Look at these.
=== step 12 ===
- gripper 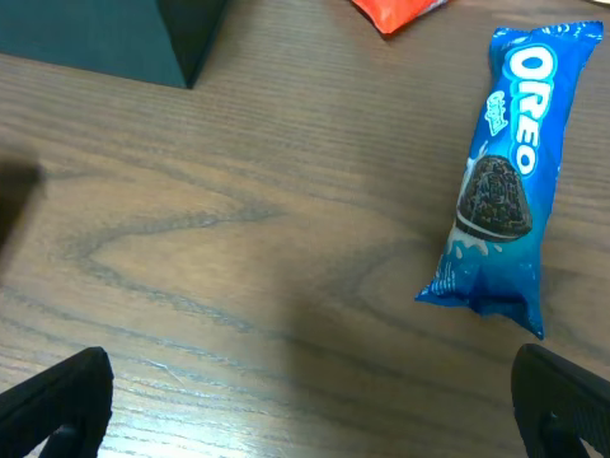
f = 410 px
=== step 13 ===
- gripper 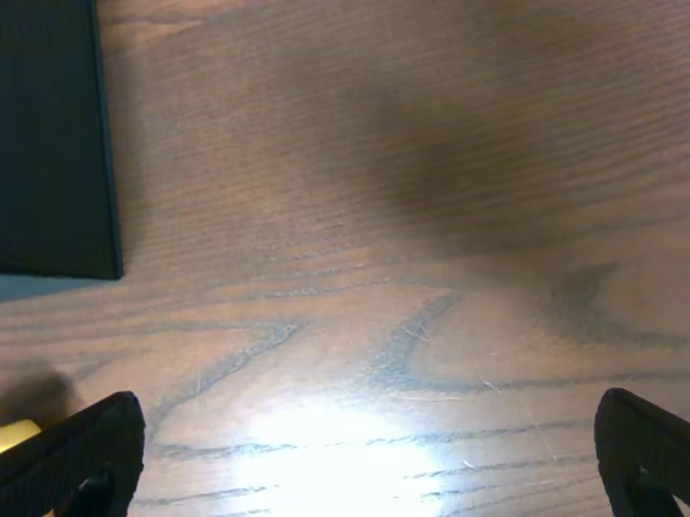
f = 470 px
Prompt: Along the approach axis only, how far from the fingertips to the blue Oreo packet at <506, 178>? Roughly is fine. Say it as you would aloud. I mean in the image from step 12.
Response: one hundred ten millimetres

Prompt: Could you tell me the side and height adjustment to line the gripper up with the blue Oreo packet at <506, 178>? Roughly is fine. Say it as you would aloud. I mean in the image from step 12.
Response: ninety-two millimetres right, thirteen millimetres up

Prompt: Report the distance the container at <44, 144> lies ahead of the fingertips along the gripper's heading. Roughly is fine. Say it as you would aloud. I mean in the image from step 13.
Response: one hundred forty-three millimetres

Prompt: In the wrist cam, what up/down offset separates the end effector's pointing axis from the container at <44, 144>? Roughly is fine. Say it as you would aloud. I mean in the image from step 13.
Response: thirty millimetres up

